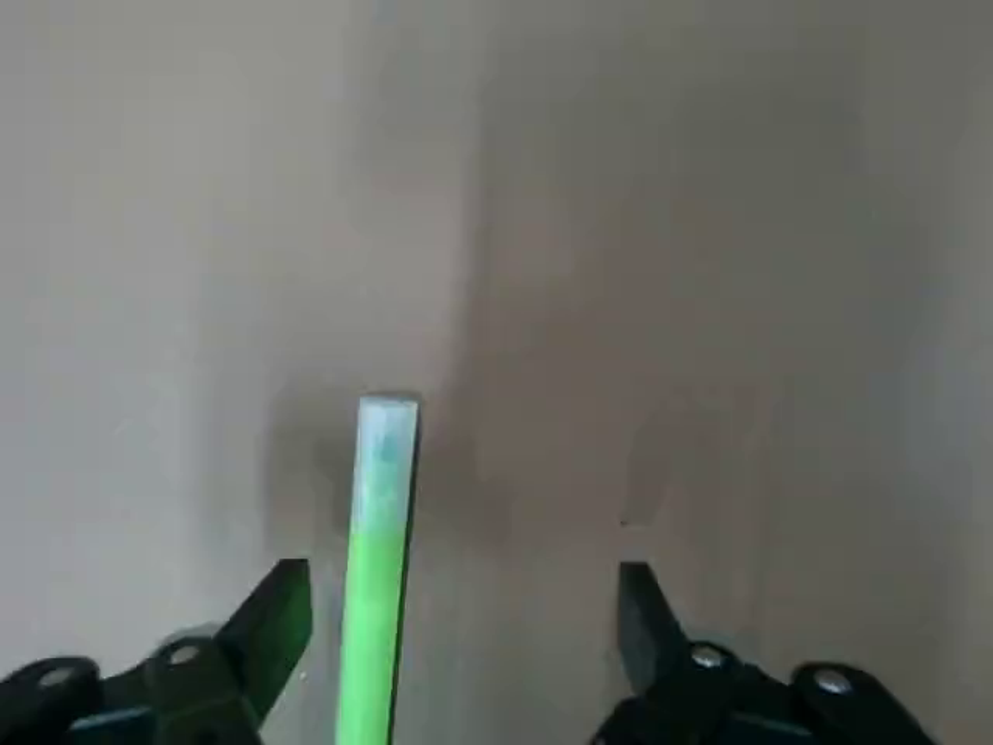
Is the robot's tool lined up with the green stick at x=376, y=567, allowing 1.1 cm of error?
no

